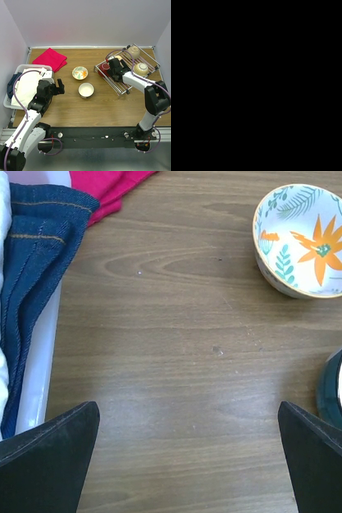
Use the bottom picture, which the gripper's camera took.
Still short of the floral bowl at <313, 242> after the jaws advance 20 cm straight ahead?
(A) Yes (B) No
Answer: (A)
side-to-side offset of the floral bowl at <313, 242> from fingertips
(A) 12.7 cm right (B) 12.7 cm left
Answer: (A)
